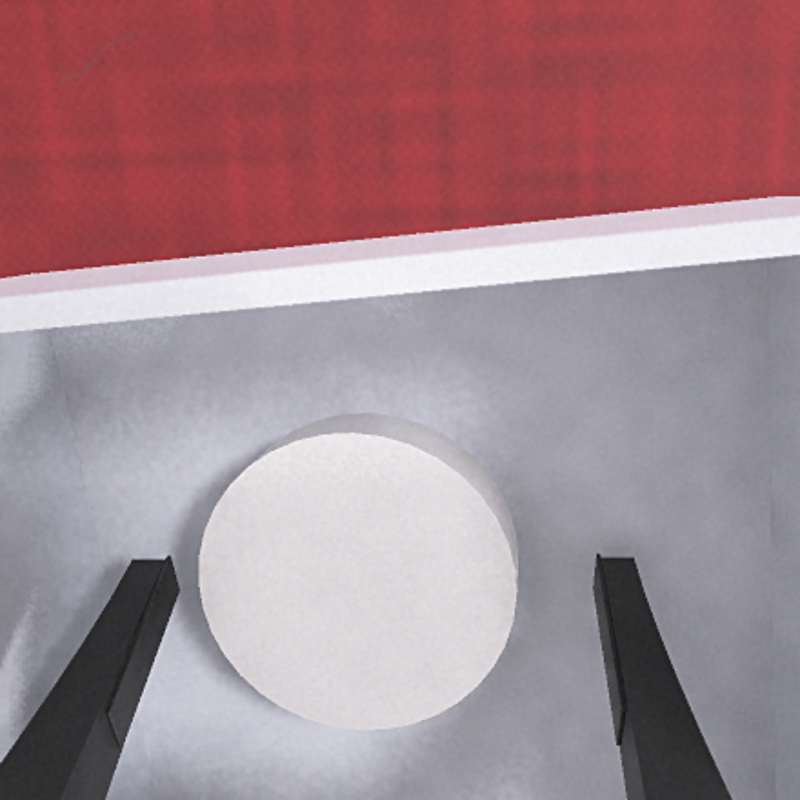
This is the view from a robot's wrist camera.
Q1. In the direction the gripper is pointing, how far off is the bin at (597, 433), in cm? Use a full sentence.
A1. The gripper's remaining advance to be level with the bin at (597, 433) is 1 centimeter.

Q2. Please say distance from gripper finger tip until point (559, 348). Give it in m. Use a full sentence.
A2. The straight-line distance between the gripper tips and point (559, 348) is 0.04 meters.

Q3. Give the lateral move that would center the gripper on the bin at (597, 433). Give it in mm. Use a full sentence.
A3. The left/right displacement of the bin at (597, 433) relative to the tool tip is 32 millimeters to the right.

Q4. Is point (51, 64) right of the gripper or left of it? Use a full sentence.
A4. For alignment with point (51, 64), the direction of travel is left.

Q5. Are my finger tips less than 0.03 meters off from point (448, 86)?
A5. No.

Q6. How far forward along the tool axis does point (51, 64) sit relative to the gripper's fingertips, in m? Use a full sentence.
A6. Depth-wise, along the approach, point (51, 64) lies in front of the fingers by 0.04 meters.

